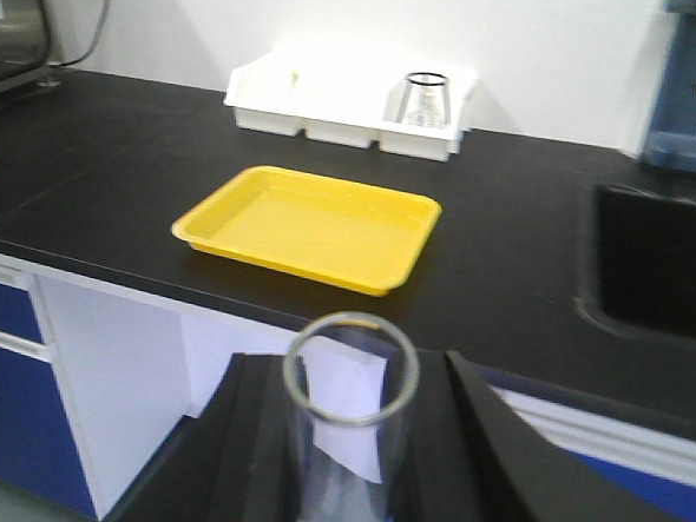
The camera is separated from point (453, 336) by 686 mm.
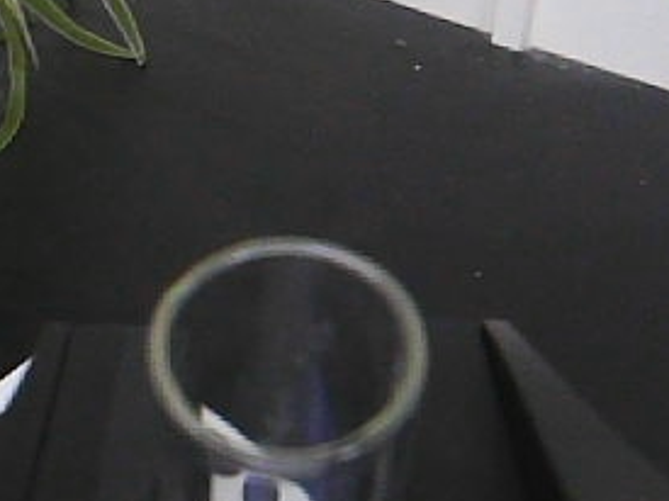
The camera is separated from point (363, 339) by 100 mm.
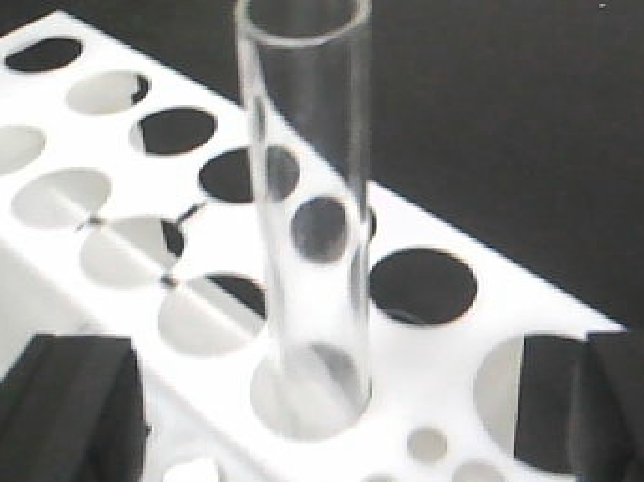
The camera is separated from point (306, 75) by 130 mm.
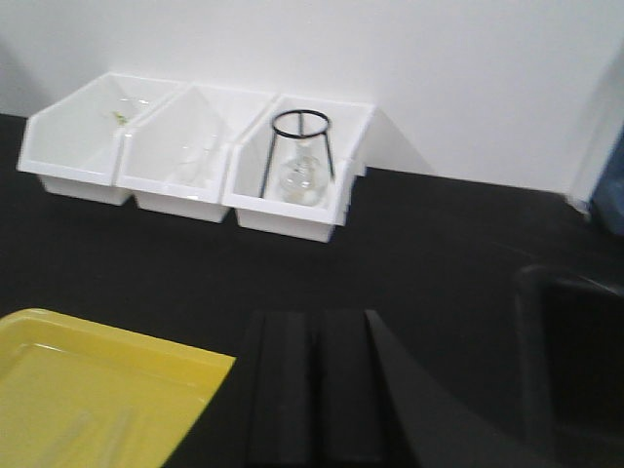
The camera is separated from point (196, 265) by 625 mm.
